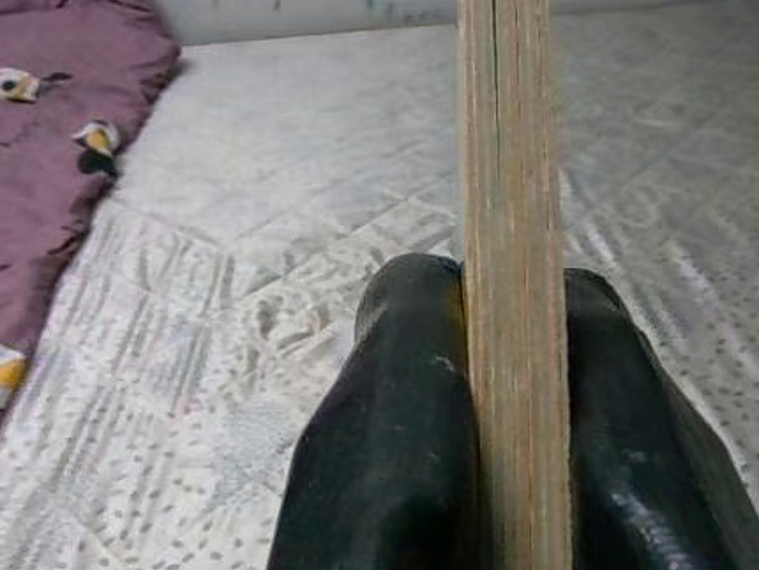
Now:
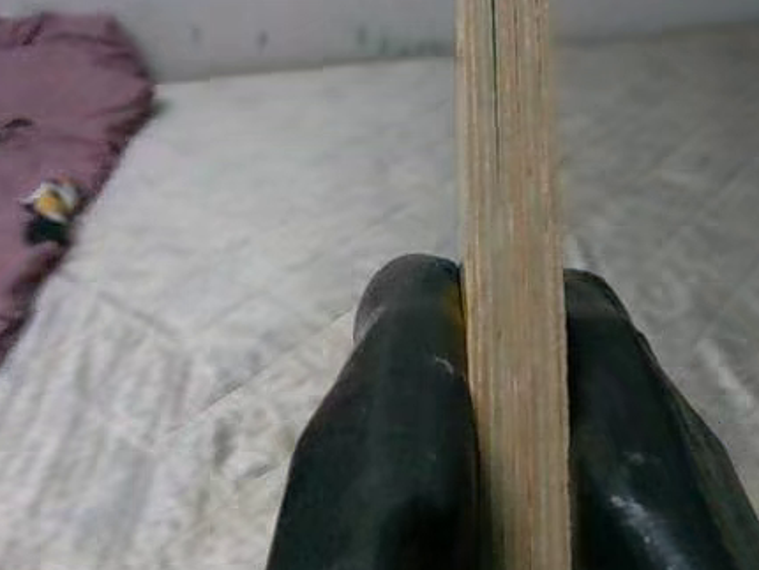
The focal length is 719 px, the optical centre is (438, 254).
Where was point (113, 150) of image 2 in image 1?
[147, 100]
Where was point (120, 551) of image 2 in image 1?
[189, 389]
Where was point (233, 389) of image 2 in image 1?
[272, 280]
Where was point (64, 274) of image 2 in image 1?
[115, 199]
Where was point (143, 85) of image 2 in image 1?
[170, 45]
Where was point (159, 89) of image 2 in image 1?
[184, 50]
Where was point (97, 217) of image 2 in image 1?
[138, 156]
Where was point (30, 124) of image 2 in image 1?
[69, 77]
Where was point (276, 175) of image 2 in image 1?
[296, 120]
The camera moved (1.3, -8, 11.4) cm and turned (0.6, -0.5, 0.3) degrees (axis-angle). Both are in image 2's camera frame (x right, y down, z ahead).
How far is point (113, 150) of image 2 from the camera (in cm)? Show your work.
In image 1: (147, 100)
Lens distortion: small
Corrected for the turn = (147, 100) rotated by (-0.6, 0.5, -0.3) degrees = (154, 110)
Shift in x = 154 - 113 = 41 px
Pixels from centre = 154 - 438 = -284 px
Depth = (focal length * move right - pixels from centre * move ahead) / shift = (719 * 1.3 - (-284) * 11.4) / 41 = (934.7 - (-3237.6)) / 41 = 4172.3 / 41 = 101.8 cm
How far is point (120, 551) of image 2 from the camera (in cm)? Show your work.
In image 1: (189, 389)
Lens distortion: small
Corrected for the turn = (189, 389) rotated by (-0.6, 0.5, -0.3) degrees = (196, 398)
Shift in y = 398 - 551 = -153 px
Pixels from centre = 398 - 254 = 144 px
Depth = (focal length * move down - pixels from centre * move ahead) / shift = (719 * (-8) - 144 * 11.4) / (-153) = (-5752 - 1641.6) / (-153) = -7393.6 / (-153) = 48.3 cm
